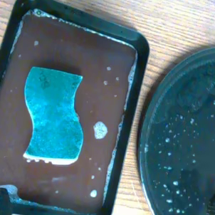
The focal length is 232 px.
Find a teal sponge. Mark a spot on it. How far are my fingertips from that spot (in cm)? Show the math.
Where the fingertips would meet: pixel (107, 202), depth ≈ 9.5 cm
Teal sponge: pixel (53, 116), depth ≈ 30.0 cm
Ahead = object depth − fingertip depth = 30.0 − 9.5 = 20.5 cm
Right of the fingertips ≈ -7.2 cm
Down from the fingertips ≈ -3.8 cm
Distance = √(ahead² + right² + down²) = √(20.5² + (-7.2)² + (-3.8)²) = 22.1 cm
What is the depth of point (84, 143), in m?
0.33
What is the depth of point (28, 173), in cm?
30.5
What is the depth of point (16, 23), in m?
0.31
